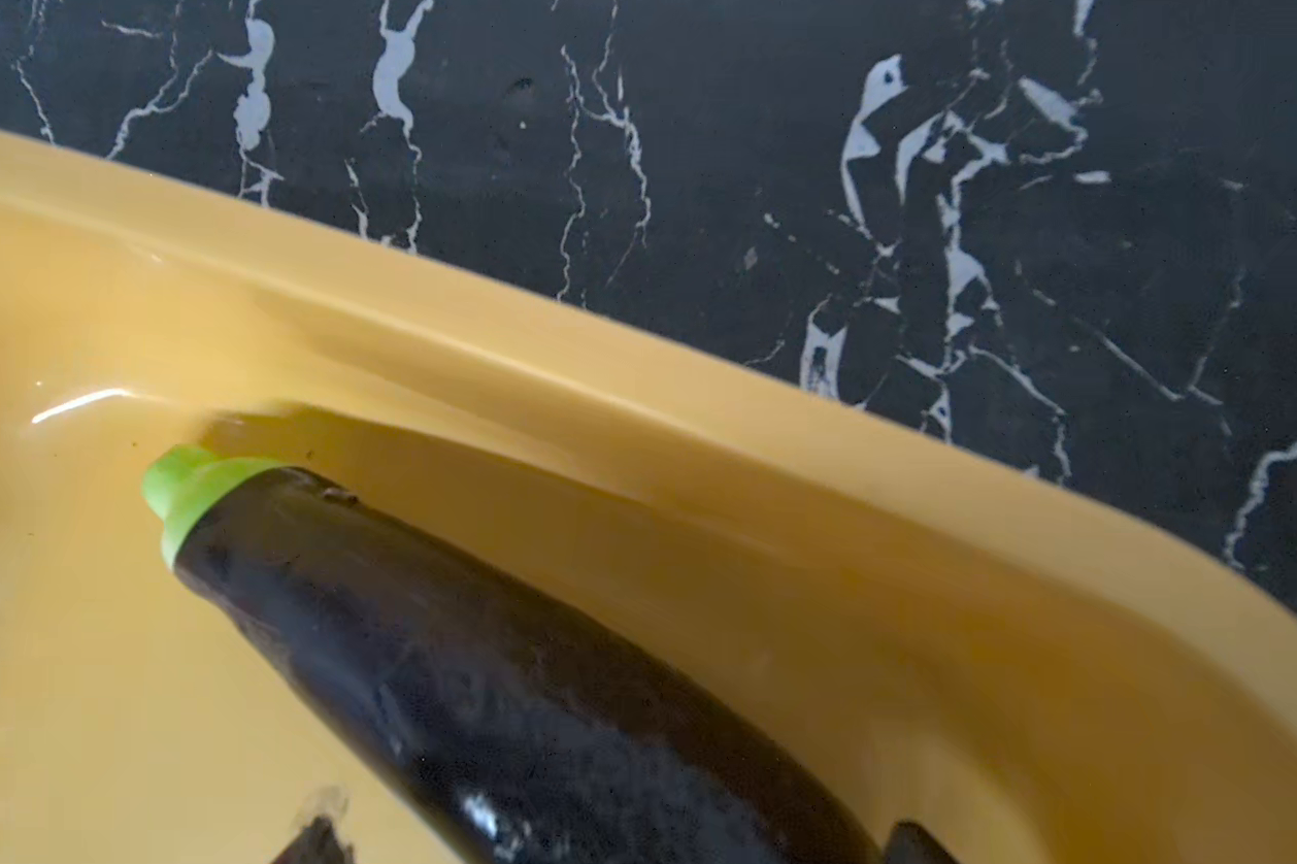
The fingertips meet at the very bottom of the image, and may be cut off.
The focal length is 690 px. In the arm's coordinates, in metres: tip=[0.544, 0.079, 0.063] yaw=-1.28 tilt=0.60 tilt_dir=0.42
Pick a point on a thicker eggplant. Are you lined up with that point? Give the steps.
Thicker eggplant: pixel (659, 838)
Where the gripper would land if it went straight down: (618, 862)
Error right in the picture ≈ 0.006 m
Error up in the picture ≈ 0.009 m
Picture right, in the arm's axes = (cos(yaw), sin(yaw)) = (cos(-1.28), sin(-1.28)) = (0.287, -0.958)
Picture up, in the arm's axes = (-sin(yaw), cos(yaw)) = (0.958, 0.287)
Move = error right * picture right + error up * picture up = 0.006 * (0.287, -0.958) + 0.009 * (0.958, 0.287) = (0.010, -0.003) m
Goal = tip + move = (0.544, 0.079) + (0.010, -0.003) = (0.554, 0.076) m
Length of the move = sqrt(0.010^2 + (-0.003)^2) = 0.010 m
Lined up (within 0.02 m)? 0.010 < 0.02, so yes
